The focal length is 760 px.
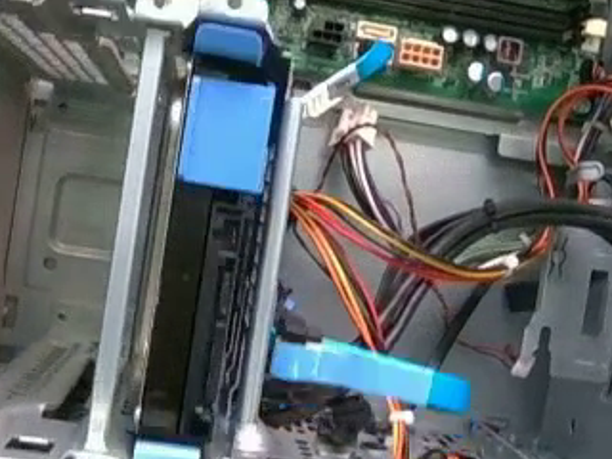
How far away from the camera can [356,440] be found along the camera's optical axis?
0.980ft

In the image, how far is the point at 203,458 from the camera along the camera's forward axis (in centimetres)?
19.1

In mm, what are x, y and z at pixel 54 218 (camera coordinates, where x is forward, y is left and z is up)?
(334, 114, 5)

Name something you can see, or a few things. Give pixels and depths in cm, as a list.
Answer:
- disk [209, 280]: 19.4 cm
- grey drive cage [127, 241]: 19.0 cm

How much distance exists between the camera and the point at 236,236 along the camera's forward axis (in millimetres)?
195

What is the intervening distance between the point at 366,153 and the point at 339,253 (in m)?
0.079

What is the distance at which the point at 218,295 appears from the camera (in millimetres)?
195

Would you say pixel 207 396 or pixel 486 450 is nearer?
pixel 207 396

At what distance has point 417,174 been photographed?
35.4 cm

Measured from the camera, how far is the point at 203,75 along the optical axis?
189mm

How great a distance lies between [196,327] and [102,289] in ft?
0.517

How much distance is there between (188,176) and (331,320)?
0.177m

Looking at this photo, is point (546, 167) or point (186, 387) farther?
point (546, 167)

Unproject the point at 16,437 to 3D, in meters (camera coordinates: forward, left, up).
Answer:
(0.201, 0.079, -0.057)

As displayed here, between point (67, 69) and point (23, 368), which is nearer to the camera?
point (23, 368)

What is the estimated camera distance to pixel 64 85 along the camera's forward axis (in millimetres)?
325

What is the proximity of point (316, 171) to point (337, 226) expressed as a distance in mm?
66

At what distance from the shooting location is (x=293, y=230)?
0.342m
